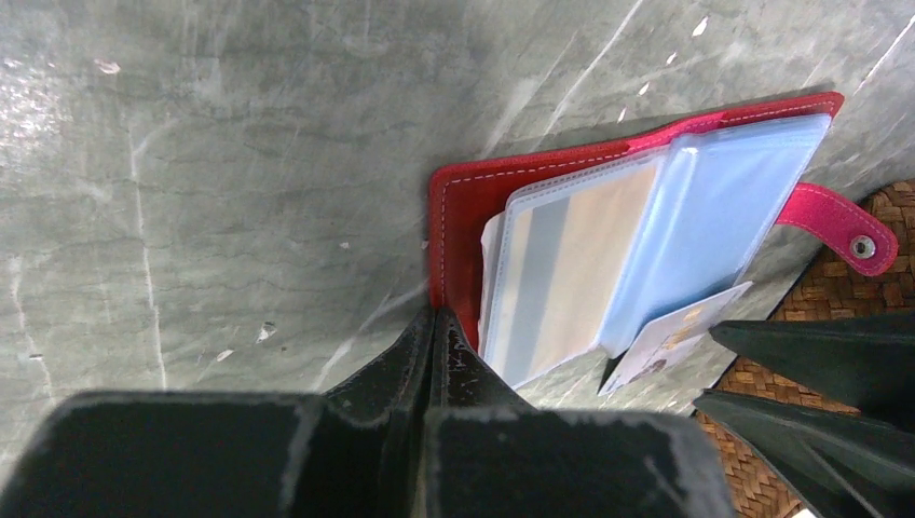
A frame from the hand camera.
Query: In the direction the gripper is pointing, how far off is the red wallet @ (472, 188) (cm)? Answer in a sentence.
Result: The red wallet @ (472, 188) lies ahead of the gripper tips, along the gripper axis, by 1.3 centimetres.
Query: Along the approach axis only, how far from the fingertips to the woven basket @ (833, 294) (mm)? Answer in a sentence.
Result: The axial distance from the jaws to the woven basket @ (833, 294) is 71 millimetres.
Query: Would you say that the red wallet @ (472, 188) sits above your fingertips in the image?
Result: Yes.
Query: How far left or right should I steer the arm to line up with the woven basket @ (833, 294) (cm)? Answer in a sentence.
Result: The side-to-side move that centers the gripper on the woven basket @ (833, 294) is 21.8 centimetres to the right.
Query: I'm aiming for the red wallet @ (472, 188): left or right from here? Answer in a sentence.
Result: Aligning the TCP with the red wallet @ (472, 188) requires a shift to the right.
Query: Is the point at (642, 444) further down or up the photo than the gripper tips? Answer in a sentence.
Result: In the photo, the point at (642, 444) appears further down.
